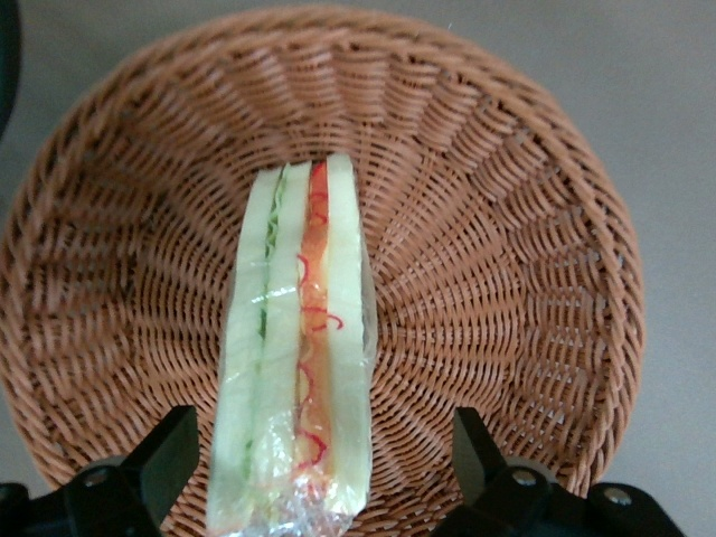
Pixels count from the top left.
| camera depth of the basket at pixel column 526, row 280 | 23.0cm |
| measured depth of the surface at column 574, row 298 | 20.8cm |
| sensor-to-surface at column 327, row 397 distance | 13.9cm |
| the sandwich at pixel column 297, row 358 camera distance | 14.5cm |
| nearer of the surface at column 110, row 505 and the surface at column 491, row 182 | the surface at column 110, row 505 |
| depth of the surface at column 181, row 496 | 23.7cm |
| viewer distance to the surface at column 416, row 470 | 25.2cm |
